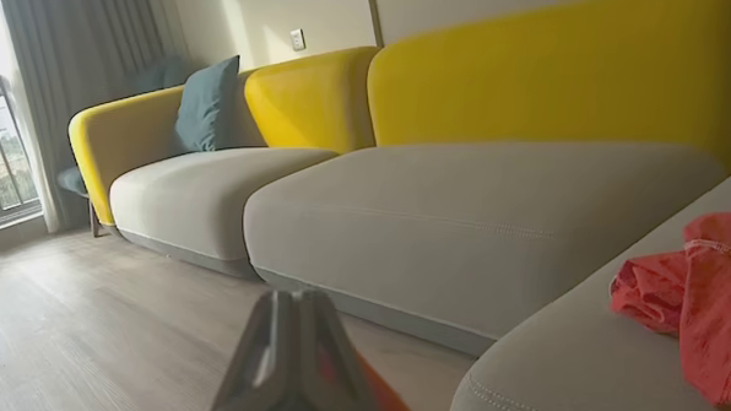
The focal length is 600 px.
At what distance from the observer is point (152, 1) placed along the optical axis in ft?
11.023

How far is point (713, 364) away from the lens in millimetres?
508

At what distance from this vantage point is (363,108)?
2068 mm

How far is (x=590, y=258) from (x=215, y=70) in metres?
1.958

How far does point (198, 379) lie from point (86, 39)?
245.6 cm

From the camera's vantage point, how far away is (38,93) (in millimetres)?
3017

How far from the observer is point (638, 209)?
106.6 cm

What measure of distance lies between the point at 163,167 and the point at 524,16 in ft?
4.874

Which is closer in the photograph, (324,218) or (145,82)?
(324,218)

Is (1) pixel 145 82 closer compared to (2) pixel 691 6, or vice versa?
(2) pixel 691 6

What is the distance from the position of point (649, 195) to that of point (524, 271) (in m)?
0.264

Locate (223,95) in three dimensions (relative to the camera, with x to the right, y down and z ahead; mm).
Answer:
(-598, -461, 2474)

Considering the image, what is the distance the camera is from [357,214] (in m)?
1.361

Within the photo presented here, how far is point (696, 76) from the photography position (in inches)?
50.25

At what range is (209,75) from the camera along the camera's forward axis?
256.4cm

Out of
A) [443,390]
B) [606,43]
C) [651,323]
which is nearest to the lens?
[651,323]

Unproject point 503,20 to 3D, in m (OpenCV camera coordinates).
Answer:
(0.350, -0.478, 1.601)

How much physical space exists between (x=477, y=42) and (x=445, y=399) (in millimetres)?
959

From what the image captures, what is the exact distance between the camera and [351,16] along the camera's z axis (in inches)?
92.34

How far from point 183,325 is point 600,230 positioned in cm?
119.1

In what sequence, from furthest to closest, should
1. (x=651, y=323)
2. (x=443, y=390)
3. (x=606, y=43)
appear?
(x=606, y=43), (x=443, y=390), (x=651, y=323)

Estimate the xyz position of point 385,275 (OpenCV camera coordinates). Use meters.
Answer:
(0.041, 0.156, 1.332)

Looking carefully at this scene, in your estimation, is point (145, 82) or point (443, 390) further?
point (145, 82)
